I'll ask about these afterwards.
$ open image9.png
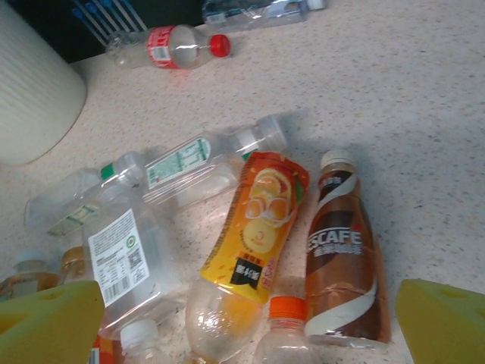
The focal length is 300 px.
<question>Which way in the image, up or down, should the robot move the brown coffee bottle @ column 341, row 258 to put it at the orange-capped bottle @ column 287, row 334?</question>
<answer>down</answer>
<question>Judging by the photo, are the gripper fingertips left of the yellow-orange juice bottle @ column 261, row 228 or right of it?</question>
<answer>left</answer>
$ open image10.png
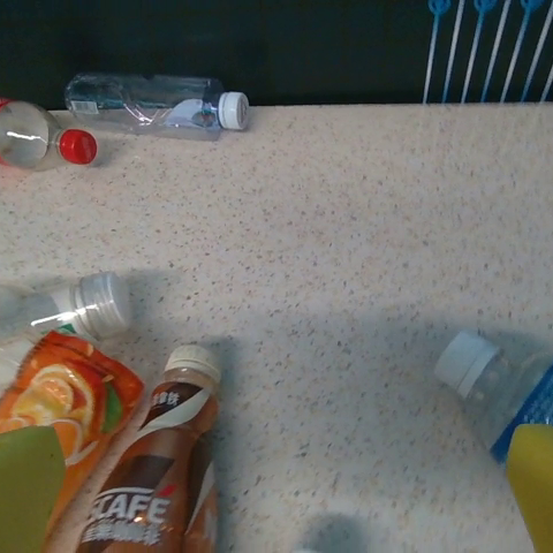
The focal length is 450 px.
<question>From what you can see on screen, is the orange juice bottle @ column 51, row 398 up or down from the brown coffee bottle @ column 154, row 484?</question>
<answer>up</answer>
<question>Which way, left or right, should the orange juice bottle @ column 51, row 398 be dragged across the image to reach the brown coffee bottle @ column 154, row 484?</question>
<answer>right</answer>
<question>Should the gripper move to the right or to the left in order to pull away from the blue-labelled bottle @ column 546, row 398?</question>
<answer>left</answer>
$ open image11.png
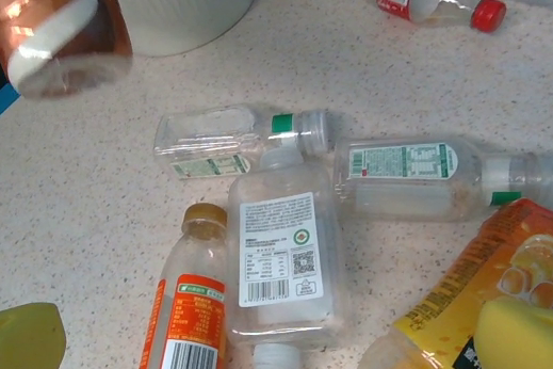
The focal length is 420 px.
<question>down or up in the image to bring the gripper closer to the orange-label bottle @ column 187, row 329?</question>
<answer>down</answer>
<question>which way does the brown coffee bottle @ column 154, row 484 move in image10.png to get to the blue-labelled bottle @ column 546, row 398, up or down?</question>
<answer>up</answer>
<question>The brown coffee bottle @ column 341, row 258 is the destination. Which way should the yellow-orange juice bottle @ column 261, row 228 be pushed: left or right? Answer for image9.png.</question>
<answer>right</answer>
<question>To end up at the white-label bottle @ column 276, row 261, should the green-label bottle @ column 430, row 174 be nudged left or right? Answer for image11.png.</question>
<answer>left</answer>
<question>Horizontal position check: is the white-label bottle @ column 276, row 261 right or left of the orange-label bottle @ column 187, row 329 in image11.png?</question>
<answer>right</answer>
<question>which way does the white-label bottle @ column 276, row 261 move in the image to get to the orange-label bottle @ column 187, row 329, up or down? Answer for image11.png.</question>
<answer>down</answer>
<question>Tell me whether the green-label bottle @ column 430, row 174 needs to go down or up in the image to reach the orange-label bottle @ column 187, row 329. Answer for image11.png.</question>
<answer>down</answer>
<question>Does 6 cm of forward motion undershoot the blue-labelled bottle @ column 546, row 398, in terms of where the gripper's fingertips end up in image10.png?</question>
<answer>Yes.</answer>
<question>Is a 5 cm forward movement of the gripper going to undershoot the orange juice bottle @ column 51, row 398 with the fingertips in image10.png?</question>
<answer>Yes.</answer>
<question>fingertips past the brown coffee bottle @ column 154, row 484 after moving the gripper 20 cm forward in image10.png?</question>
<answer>Yes.</answer>
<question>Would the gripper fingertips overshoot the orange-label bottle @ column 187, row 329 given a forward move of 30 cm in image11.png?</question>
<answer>Yes.</answer>
